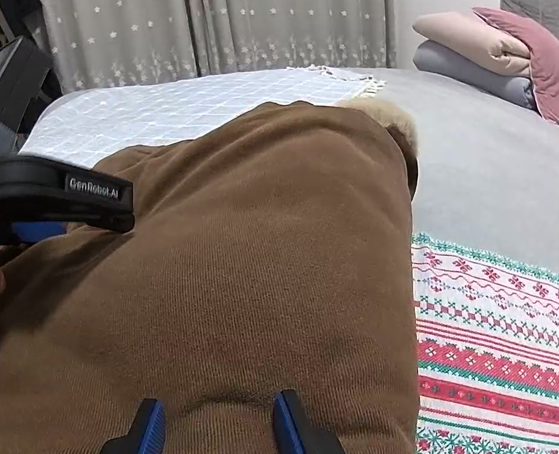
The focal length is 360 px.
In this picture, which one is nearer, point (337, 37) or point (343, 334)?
point (343, 334)

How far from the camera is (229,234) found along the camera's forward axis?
0.138 m

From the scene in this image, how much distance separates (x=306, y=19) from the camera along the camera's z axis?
2002mm

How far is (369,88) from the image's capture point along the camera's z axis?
893 mm

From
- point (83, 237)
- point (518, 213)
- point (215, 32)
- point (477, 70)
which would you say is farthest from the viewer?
point (215, 32)

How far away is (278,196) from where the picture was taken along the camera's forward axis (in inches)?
6.08

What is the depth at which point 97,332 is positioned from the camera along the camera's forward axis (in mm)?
113

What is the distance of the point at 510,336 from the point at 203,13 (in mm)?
2097

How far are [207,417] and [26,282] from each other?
0.358ft

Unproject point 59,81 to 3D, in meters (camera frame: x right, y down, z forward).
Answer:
(-1.150, -0.894, 1.617)

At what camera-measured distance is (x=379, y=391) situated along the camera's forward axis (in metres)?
0.108

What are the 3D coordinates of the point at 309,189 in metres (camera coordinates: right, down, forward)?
(0.014, -0.017, 0.159)

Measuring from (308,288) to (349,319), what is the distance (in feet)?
0.060

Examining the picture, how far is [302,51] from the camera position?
2.114m

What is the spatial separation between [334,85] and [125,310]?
2.968ft

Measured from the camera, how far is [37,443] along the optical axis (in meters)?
0.084

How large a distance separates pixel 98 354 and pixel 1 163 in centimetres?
7.6

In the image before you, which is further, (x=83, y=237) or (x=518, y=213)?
(x=518, y=213)

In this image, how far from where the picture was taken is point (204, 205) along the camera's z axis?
0.501 ft

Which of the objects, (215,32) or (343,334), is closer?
(343,334)

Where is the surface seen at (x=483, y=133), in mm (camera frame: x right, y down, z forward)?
(443, -226, 672)

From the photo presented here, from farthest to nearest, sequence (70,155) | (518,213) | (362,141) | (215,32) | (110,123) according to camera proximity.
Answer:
(215,32), (110,123), (70,155), (518,213), (362,141)

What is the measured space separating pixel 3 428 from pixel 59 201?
8.8cm
